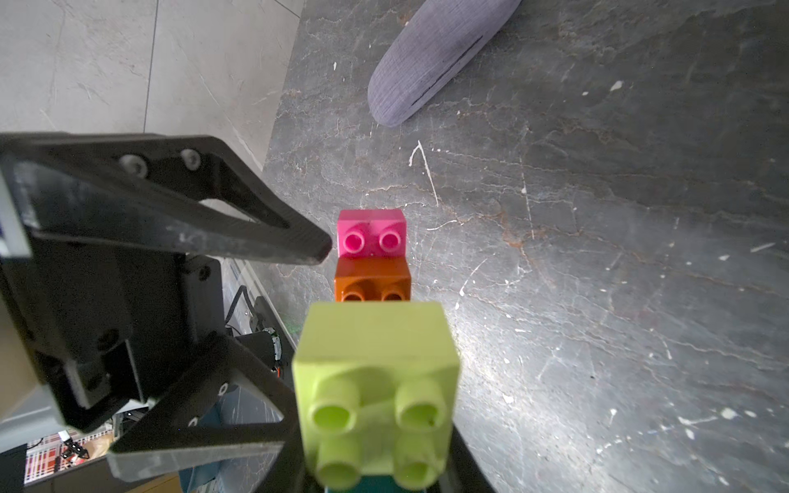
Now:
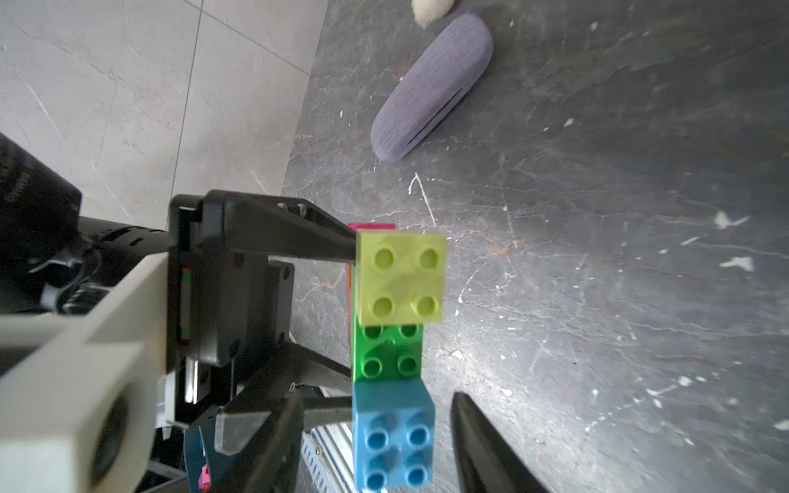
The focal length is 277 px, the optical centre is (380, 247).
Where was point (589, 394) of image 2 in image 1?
[606, 413]
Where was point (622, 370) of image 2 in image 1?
[649, 392]
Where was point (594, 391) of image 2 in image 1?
[613, 410]
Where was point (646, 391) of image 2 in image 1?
[677, 419]
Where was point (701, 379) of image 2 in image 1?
[750, 414]
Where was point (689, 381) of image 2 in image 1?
[735, 414]
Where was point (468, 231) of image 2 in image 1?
[477, 215]
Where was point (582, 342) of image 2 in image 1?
[603, 355]
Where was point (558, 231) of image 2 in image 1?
[588, 223]
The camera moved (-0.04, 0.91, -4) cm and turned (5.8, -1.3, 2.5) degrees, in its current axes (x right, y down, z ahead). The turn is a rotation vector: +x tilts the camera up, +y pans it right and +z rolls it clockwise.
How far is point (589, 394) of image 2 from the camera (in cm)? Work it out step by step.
In image 1: (606, 413)
Lens distortion: small, but non-square pixels can throw off triangulation
Estimated depth ≈ 20.4 cm
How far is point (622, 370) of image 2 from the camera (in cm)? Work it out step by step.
In image 1: (649, 392)
Lens distortion: small, but non-square pixels can throw off triangulation
Estimated depth ≈ 19.3 cm
